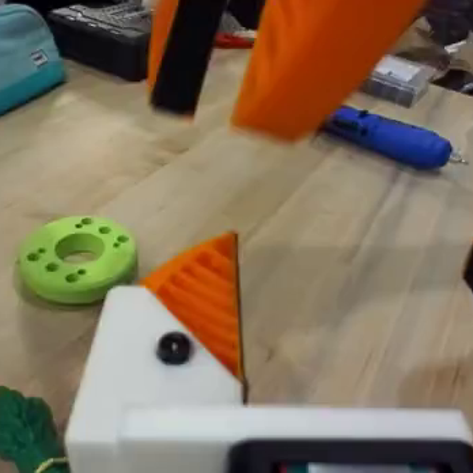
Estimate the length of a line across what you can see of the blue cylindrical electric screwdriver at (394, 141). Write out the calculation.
Real size ≈ 4.2 cm
Opposite edges: (390, 156), (401, 123)
Size in the image = √((401 - 390)² + (156 - 123)²) = 35 px
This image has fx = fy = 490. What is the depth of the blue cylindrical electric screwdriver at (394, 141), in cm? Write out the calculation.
Depth = focal length · real size / size in the image = 490 · 4.2 / 35 = 58.8 cm
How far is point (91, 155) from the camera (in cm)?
53.7
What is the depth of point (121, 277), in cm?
37.4
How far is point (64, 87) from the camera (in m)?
0.667
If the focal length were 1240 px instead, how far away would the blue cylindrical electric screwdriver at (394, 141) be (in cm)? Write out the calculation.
Depth = focal length · real size / size in the image = 1240 · 4.2 / 35 = 148.8 cm
